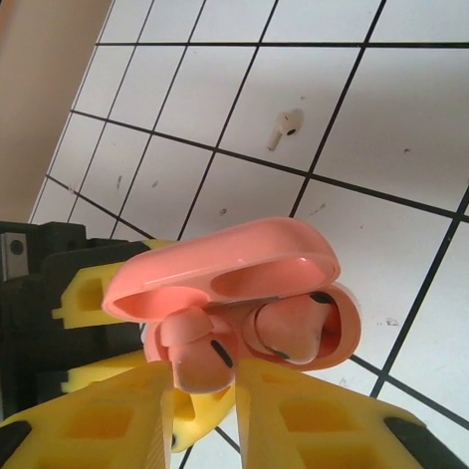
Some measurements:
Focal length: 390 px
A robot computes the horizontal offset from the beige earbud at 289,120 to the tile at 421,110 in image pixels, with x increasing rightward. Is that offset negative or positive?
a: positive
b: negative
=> a
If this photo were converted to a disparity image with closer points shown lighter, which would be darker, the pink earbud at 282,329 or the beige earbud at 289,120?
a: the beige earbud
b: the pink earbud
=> a
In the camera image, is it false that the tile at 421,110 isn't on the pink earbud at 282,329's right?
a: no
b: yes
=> b
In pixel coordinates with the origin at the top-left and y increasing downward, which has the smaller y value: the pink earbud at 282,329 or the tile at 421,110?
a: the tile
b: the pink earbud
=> a
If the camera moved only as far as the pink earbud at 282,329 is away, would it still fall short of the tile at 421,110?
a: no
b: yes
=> b
